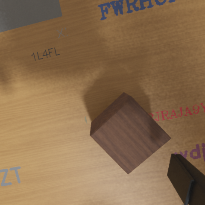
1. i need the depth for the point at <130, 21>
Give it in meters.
Roughly 0.16 m from the viewpoint.
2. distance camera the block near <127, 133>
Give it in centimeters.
Looks like 13 cm.
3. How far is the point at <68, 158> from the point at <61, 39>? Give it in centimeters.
approx 11 cm
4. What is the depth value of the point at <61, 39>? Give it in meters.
Around 0.16 m.
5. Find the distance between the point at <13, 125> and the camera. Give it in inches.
Its depth is about 7 in.
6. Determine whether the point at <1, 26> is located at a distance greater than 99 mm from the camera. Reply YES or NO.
YES
